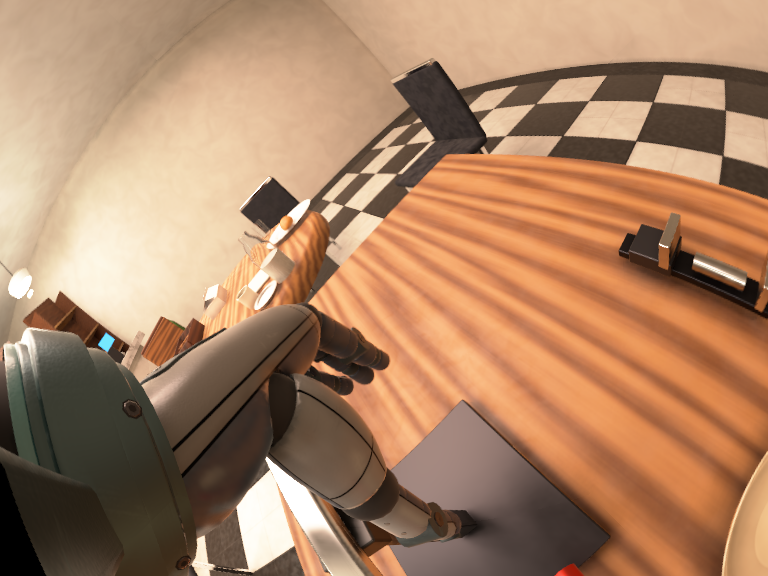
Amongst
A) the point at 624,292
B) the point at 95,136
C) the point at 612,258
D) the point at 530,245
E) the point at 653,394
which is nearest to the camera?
the point at 653,394

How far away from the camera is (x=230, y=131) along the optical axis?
165.64 inches

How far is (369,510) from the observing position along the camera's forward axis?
3.14 inches

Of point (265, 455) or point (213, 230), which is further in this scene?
point (213, 230)

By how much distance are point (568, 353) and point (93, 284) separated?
21.642 ft

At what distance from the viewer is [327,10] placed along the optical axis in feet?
12.968

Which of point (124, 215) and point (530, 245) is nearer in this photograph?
point (530, 245)

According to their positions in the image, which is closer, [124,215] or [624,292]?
[624,292]

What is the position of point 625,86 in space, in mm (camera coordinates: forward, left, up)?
(1594, -2040, 1702)

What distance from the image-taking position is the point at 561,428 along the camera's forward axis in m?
0.262

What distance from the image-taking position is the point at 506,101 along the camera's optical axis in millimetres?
2743

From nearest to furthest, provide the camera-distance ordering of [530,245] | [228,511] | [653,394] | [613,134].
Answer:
[228,511]
[653,394]
[530,245]
[613,134]

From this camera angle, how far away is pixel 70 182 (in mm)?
3054

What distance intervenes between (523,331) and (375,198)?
3.044m

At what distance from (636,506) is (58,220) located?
689.8 cm

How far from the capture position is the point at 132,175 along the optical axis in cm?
365.9

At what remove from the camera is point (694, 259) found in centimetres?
20.6

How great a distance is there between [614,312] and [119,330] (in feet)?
22.212

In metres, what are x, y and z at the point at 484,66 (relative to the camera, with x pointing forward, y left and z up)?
(3.337, -1.410, 3.109)

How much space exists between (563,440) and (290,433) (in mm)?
304

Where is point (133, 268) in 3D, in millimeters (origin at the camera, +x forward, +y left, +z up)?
(4161, 4473, 348)

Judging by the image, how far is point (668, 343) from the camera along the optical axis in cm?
22.4

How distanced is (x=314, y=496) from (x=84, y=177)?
6288 mm
